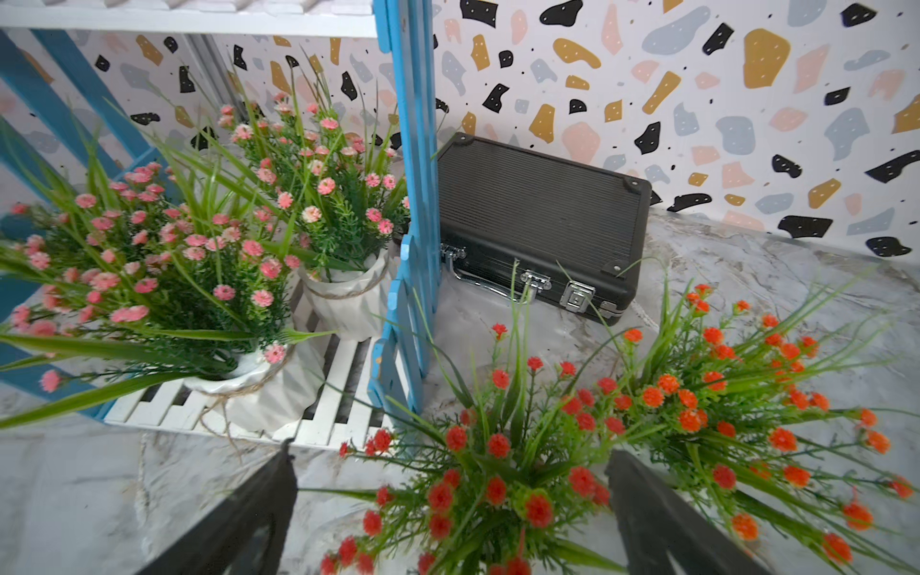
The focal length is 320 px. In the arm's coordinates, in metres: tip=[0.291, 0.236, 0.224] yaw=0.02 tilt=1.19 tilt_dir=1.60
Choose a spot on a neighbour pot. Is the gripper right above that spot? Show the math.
Neighbour pot: at (266, 394)
Where the gripper would land: (459, 504)
Error right in the picture ~ -0.146 m
Error up in the picture ~ 0.078 m
Picture right, in the arm's axes = (cos(yaw), sin(yaw)) = (cos(0.02), sin(0.02)) = (1.000, 0.020)
Picture up, in the arm's axes = (-sin(yaw), cos(yaw)) = (-0.020, 1.000)
Move = error right * picture right + error up * picture up = -0.146 * (1.000, 0.020) + 0.078 * (-0.020, 1.000) = (-0.148, 0.075) m
Goal = tip + move = (0.291, 0.236) + (-0.148, 0.075) = (0.143, 0.311) m
Distance to move = sqrt((-0.148)**2 + 0.075**2) = 0.166 m
Lined up (within 0.02 m)? 0.166 >= 0.02, so no
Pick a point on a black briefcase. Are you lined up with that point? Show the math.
Black briefcase: at (541, 210)
Where the gripper would land: (459, 504)
Error right in the picture ~ 0.101 m
Error up in the picture ~ 0.300 m
Picture right, in the arm's axes = (cos(yaw), sin(yaw)) = (cos(0.02), sin(0.02)) = (1.000, 0.020)
Picture up, in the arm's axes = (-sin(yaw), cos(yaw)) = (-0.020, 1.000)
Move = error right * picture right + error up * picture up = 0.101 * (1.000, 0.020) + 0.300 * (-0.020, 1.000) = (0.095, 0.302) m
Goal = tip + move = (0.291, 0.236) + (0.095, 0.302) = (0.386, 0.538) m
Distance to move = sqrt(0.095**2 + 0.302**2) = 0.317 m
Lined up (within 0.02 m)? 0.317 >= 0.02, so no
